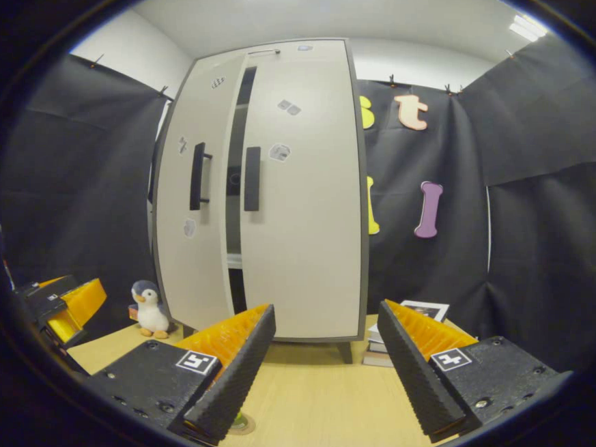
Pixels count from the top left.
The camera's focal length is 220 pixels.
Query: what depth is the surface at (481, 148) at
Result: 76.0 cm.
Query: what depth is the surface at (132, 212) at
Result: 72.8 cm.
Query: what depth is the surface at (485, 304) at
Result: 76.8 cm.
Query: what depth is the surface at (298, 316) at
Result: 44.6 cm.
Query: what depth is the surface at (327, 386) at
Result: 38.2 cm.
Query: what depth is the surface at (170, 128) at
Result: 44.6 cm.
